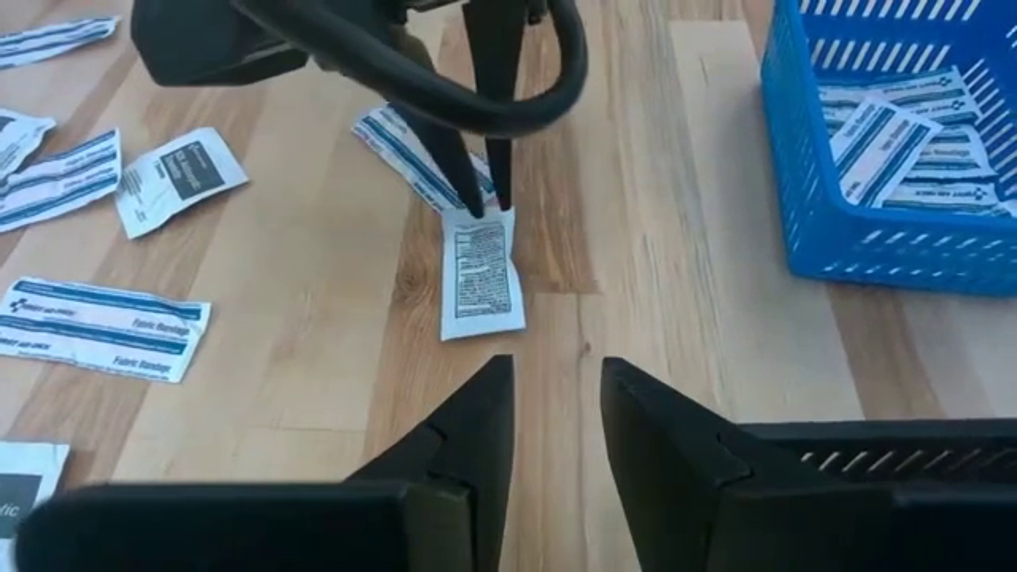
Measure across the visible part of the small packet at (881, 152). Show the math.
Actual size ≈ 3.5 cm
Endpoints: (846, 123), (906, 173)
Size in the image = √((906 − 846)² + (173 − 123)²) = 78 px
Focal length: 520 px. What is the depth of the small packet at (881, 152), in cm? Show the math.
Depth = focal length × actual size ÷ size in the image = 520 × 3.5 ÷ 78 = 23.3 cm
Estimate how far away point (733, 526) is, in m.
0.056
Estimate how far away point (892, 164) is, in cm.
22.6
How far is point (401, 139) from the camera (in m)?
0.257
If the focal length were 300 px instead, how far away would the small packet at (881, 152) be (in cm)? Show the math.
Depth = focal length × actual size ÷ size in the image = 300 × 3.5 ÷ 78 = 13.5 cm
